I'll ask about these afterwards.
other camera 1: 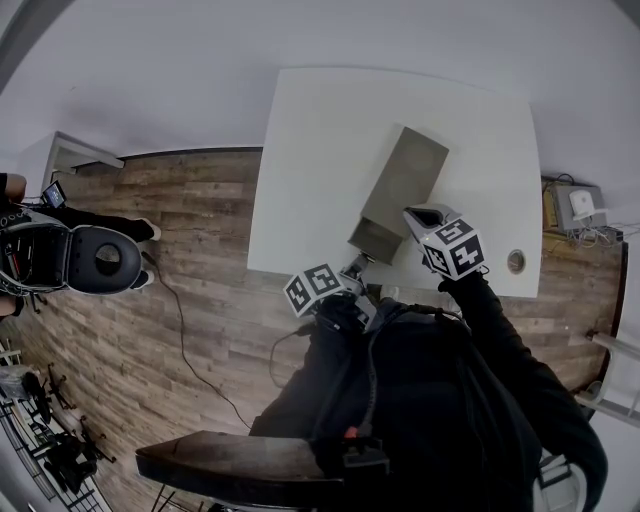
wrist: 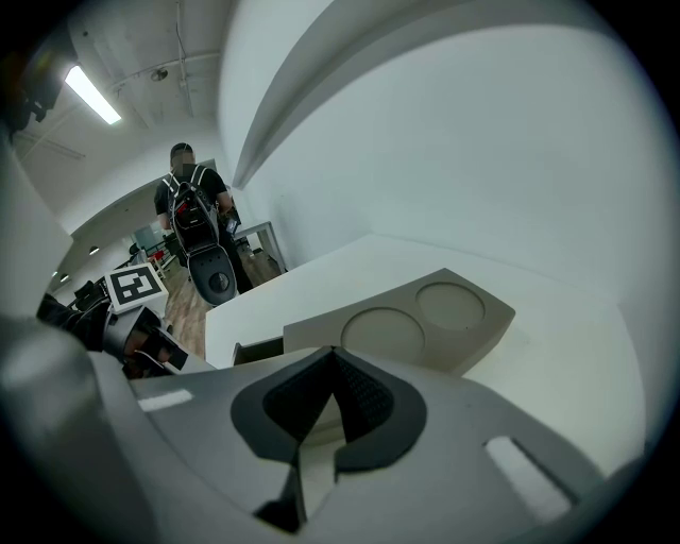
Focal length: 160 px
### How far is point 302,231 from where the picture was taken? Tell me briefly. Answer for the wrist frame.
Point 302,231 is at a depth of 1144 millimetres.

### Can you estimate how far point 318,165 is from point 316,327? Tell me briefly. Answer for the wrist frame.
The distance separating point 316,327 and point 318,165 is roughly 746 millimetres.

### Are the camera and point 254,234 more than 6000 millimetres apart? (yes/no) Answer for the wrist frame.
No

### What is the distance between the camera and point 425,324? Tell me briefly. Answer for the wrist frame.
By my estimate, point 425,324 is 149 millimetres from the camera.

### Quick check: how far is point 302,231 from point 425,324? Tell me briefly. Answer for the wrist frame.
The distance separating point 302,231 and point 425,324 is roughly 1107 millimetres.

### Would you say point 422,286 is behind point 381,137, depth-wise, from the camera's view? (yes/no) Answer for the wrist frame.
No

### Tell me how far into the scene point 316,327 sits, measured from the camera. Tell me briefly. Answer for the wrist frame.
The distance from the camera to point 316,327 is 173 millimetres.

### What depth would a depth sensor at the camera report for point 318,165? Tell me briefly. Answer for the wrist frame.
Looking through the camera, point 318,165 is about 671 millimetres away.

